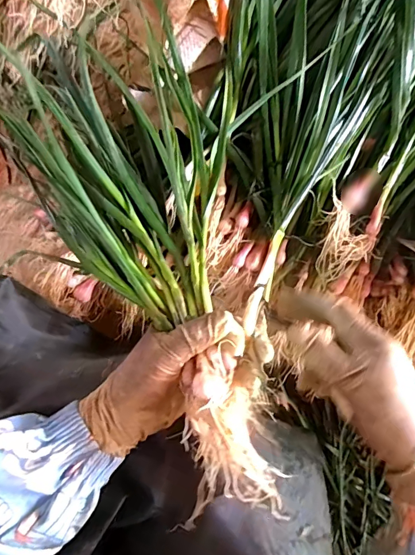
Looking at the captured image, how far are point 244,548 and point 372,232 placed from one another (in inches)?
12.14

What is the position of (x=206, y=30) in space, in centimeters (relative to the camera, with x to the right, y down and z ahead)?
(-0.1, -25.3, 43.2)

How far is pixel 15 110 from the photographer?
0.352 m

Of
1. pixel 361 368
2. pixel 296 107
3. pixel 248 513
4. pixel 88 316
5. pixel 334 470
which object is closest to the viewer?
pixel 361 368

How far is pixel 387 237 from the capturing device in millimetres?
448

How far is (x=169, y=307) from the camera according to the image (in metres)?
0.304

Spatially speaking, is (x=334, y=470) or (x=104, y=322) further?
(x=334, y=470)

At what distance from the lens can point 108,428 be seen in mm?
291

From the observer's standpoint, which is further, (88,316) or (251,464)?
(88,316)

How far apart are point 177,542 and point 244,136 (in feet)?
1.217

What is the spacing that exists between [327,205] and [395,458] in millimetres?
243

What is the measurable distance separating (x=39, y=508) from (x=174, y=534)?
0.117 metres

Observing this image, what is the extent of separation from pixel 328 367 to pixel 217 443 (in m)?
0.095

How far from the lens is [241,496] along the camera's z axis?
259 mm

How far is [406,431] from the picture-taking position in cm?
27.0

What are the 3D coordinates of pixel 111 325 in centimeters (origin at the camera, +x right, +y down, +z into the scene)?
(-11.1, 5.5, 48.1)

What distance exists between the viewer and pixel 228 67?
427 millimetres

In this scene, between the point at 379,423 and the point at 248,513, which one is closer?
the point at 379,423

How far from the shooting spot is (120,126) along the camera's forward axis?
18.00 inches

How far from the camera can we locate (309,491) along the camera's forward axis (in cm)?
45.4

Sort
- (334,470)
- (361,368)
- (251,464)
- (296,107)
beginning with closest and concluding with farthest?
(251,464) < (361,368) < (296,107) < (334,470)

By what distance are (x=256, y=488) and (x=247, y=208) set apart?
261 mm

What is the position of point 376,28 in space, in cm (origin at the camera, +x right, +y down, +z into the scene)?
(16.5, -24.3, 41.4)
